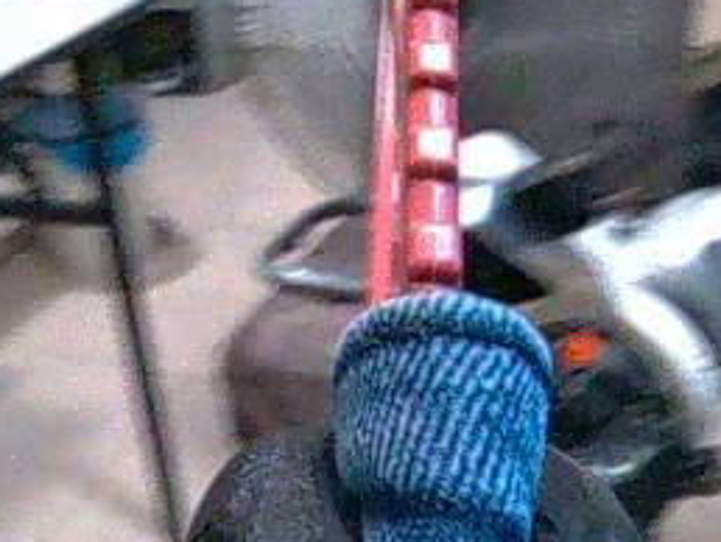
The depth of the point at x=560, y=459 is 0.089m.
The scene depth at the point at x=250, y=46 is 1.137m.
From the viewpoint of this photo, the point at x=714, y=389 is 0.313m away.
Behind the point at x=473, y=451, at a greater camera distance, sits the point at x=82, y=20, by 1.021m.
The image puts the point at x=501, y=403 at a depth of 0.075m.
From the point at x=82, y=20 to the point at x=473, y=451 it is 1.085m.
